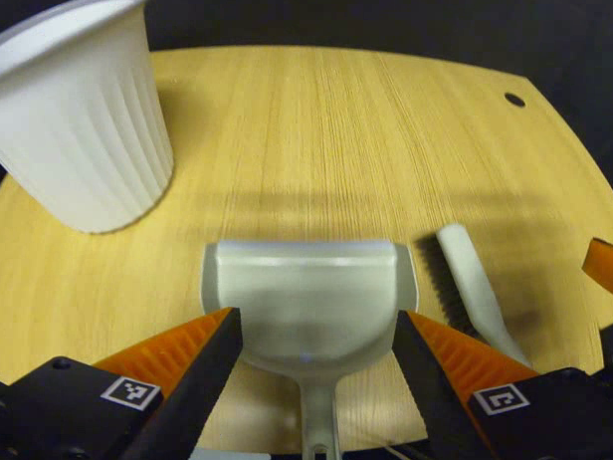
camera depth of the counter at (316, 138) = 34 centimeters
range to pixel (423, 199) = 31 centimeters
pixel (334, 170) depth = 32 centimeters
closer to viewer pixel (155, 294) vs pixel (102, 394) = pixel (102, 394)
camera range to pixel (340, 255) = 27 centimeters
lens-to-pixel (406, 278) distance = 25 centimeters
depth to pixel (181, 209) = 29 centimeters
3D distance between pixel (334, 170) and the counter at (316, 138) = 6 centimeters
